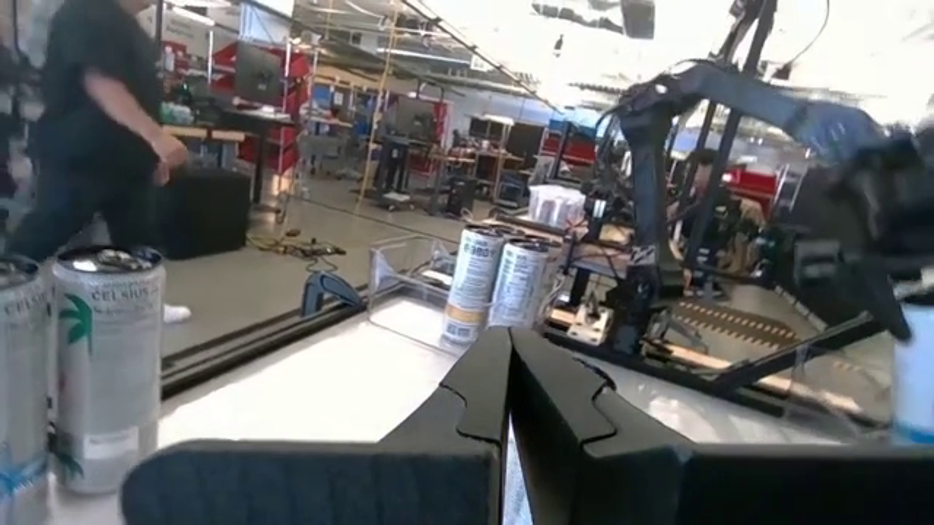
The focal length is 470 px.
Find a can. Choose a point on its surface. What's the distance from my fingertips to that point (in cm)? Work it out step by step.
Where the fingertips would meet: pixel (513, 349), depth ≈ 11.0 cm
Can: pixel (108, 277), depth ≈ 27.2 cm
Forward = object depth - fingertip depth = 27.2 - 11.0 = 16.2 cm
Right of the fingertips ≈ -22.0 cm
Down from the fingertips ≈ -1.2 cm
Total distance = √(forward² + right² + down²) = √(16.2² + (-22.0)² + (-1.2)²) = 27.3 cm
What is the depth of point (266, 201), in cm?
458.7
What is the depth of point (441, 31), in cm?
464.9
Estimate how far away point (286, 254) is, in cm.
403.5
